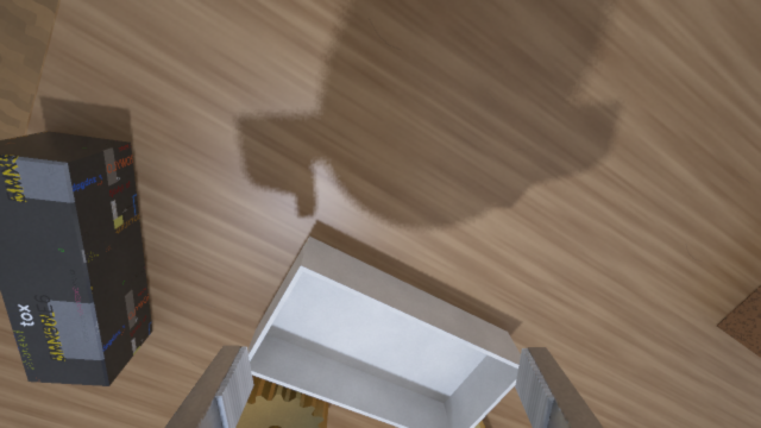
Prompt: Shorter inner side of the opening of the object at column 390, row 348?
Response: 57 mm.

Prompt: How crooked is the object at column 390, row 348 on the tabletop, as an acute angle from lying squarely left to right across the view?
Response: 31 deg.

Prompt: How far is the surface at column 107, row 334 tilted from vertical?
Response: 0 deg.

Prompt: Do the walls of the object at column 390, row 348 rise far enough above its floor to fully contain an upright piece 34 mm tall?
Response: No.

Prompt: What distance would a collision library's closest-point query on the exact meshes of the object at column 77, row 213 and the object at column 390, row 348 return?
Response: 49 mm.

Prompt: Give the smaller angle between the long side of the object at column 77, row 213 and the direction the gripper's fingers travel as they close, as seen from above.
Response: 81 deg.

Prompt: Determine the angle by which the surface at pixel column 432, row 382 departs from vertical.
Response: 90 deg.

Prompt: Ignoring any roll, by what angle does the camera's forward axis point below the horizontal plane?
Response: 67 deg.

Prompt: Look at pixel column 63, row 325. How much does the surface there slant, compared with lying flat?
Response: 0 deg.

